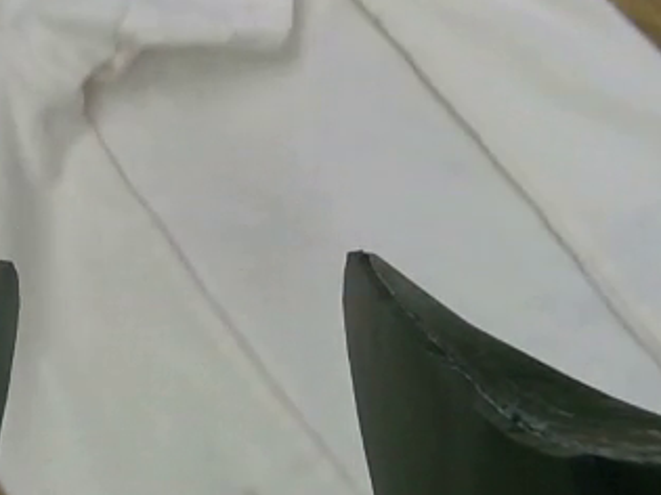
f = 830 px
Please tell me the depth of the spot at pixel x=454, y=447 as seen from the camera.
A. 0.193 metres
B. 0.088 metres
B
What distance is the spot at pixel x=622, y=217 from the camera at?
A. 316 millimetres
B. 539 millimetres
A
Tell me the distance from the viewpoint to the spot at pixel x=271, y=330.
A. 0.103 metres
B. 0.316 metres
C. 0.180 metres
B
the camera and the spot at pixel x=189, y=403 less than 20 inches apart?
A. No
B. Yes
B
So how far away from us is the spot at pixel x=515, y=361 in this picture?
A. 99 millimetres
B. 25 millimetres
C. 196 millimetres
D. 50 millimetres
A
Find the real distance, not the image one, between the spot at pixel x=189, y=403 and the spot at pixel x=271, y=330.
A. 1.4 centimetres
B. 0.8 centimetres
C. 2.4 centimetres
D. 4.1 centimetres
D
